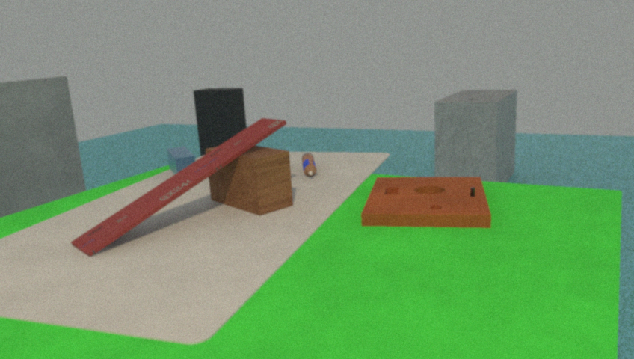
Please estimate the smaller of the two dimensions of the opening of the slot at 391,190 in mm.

15 millimetres.

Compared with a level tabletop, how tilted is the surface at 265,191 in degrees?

90 degrees.

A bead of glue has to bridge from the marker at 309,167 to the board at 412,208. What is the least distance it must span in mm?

96 millimetres.

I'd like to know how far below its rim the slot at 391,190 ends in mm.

7 millimetres.

